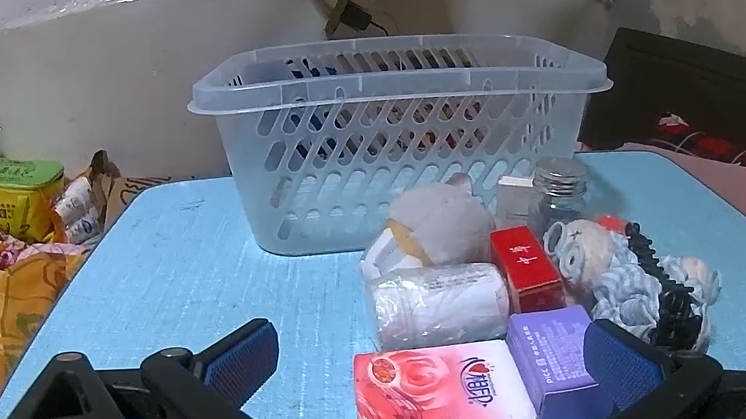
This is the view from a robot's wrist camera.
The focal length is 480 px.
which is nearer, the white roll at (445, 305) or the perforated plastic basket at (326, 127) The white roll.
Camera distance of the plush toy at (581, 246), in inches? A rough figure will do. 9 in.
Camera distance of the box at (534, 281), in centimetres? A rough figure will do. 22 cm.
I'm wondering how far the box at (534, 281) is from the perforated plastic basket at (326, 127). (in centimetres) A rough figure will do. 15 cm.
